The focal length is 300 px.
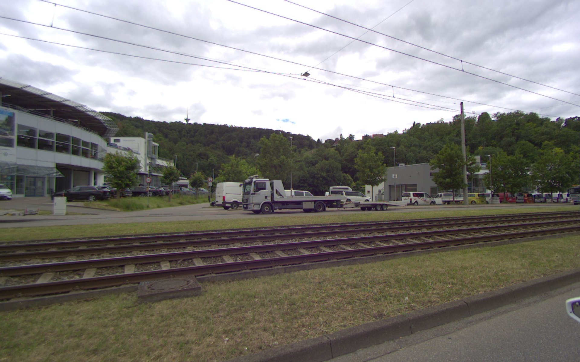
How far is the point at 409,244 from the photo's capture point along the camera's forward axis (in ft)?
25.4

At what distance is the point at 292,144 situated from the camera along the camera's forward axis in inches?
1149

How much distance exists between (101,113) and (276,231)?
45872 millimetres

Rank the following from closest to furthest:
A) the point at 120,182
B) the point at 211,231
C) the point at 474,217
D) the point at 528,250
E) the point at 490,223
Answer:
the point at 528,250 < the point at 211,231 < the point at 490,223 < the point at 474,217 < the point at 120,182

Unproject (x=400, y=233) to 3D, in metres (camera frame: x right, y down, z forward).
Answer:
(3.53, 1.58, 9.67)

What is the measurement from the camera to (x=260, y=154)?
29779mm

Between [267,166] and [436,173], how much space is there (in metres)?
25.0

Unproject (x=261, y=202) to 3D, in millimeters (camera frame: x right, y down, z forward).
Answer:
(-2227, 1335, 21726)

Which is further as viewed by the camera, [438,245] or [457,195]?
[457,195]

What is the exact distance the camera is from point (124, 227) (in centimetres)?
1036

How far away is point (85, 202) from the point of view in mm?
26047

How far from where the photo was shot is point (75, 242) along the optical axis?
823cm

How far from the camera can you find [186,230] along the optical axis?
10319 millimetres

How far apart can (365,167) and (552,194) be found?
41925 mm

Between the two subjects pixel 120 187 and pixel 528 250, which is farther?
pixel 120 187

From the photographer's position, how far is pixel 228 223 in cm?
1164

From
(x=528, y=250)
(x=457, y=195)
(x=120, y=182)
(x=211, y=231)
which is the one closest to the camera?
(x=528, y=250)

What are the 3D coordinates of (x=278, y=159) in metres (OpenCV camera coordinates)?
(-1.23, -2.14, 27.79)

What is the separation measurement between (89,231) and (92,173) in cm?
4699

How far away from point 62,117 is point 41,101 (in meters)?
8.75

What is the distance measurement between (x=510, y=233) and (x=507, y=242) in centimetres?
246

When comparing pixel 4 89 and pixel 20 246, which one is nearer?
pixel 20 246

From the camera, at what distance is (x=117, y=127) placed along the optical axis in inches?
2137
